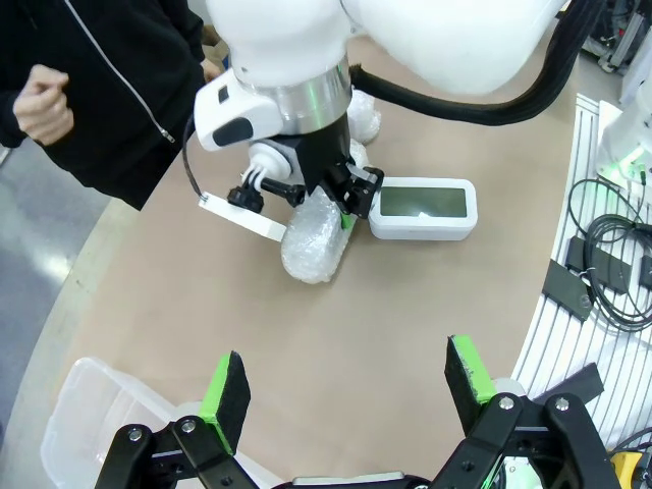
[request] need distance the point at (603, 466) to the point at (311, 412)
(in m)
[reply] Around 0.399 m, point to point.
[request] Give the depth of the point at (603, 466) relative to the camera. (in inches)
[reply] The camera is 2.5 in from the point at (603, 466).
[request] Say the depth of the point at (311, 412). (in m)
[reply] 0.424 m.
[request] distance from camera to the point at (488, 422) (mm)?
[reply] Depth: 89 mm.
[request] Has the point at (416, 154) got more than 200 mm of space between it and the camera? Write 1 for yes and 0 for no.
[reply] 1
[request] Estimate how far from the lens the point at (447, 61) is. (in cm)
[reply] Somewhere near 16.3 cm.
